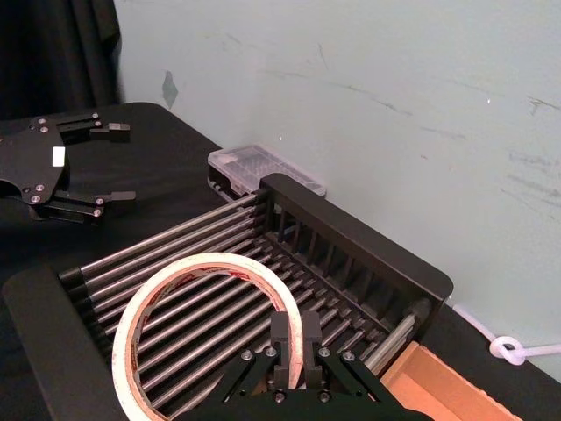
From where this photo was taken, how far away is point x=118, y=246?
39.9 centimetres
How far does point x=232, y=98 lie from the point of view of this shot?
55.3 centimetres
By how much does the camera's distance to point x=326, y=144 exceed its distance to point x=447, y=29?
14.8 centimetres
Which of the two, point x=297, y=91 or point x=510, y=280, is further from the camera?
Point x=297, y=91
